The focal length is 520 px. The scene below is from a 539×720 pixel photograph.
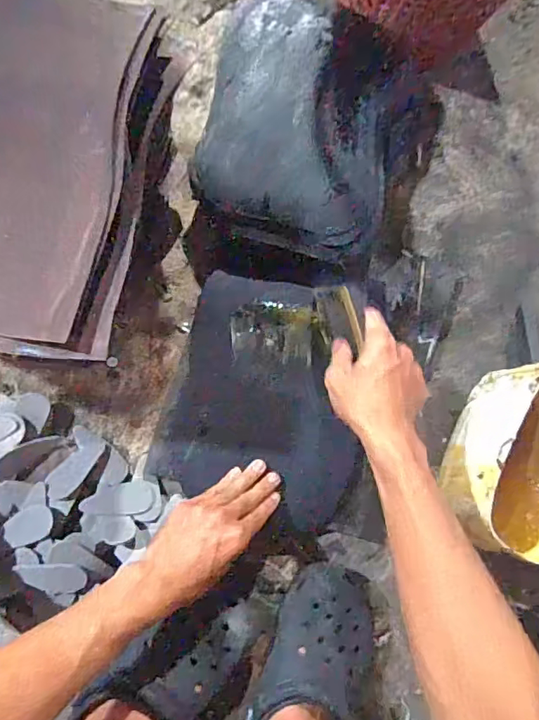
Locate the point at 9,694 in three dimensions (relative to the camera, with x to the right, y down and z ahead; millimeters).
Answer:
(-172, 221, 319)

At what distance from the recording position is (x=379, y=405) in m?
0.431

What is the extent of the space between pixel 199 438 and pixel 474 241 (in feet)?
1.303

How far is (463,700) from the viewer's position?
328 mm

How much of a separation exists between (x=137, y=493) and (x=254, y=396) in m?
0.161

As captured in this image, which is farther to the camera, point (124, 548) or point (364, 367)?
point (124, 548)

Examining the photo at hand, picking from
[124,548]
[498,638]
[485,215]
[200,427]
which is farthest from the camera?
[485,215]

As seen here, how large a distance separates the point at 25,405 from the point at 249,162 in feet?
1.123

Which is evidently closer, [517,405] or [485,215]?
[517,405]

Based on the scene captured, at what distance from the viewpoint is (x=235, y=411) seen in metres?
0.565

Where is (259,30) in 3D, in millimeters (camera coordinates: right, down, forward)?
(-12, -343, 587)

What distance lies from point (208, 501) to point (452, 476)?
25.3 cm

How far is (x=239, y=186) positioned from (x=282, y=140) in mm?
64

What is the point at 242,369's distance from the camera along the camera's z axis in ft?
1.860

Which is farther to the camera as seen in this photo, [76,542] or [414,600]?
[76,542]

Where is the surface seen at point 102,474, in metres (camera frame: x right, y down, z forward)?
(-0.176, 0.121, 0.533)

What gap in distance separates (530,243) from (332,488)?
1.215ft

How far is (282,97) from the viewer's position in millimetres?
577

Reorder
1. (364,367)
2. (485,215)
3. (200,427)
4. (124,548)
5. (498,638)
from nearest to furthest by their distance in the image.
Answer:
1. (498,638)
2. (364,367)
3. (124,548)
4. (200,427)
5. (485,215)

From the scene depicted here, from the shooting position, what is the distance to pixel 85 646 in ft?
1.175

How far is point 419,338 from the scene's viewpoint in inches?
23.99

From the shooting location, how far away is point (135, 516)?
1.711 feet

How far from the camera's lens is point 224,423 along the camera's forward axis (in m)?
0.563
